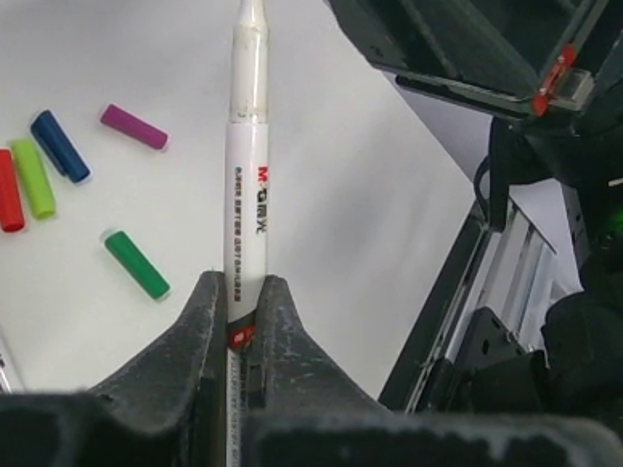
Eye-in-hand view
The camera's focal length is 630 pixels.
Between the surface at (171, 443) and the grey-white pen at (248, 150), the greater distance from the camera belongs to the grey-white pen at (248, 150).
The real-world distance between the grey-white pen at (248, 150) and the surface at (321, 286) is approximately 12 inches.
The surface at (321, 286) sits 17 inches from the camera.
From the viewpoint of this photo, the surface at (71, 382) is 11 inches away.
